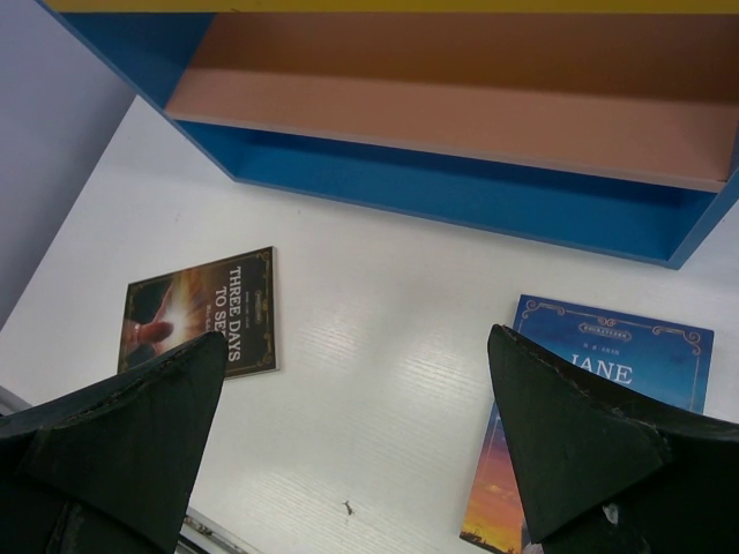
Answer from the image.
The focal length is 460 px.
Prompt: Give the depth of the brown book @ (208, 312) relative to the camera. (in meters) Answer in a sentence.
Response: Relative to the camera, the brown book @ (208, 312) sits at a depth of 0.519 m.

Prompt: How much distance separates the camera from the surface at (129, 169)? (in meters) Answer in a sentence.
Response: The range from the camera to the surface at (129, 169) is 0.660 m.

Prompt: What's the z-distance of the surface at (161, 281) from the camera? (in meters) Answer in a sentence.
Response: The surface at (161, 281) lies at roughly 0.562 m from the camera.

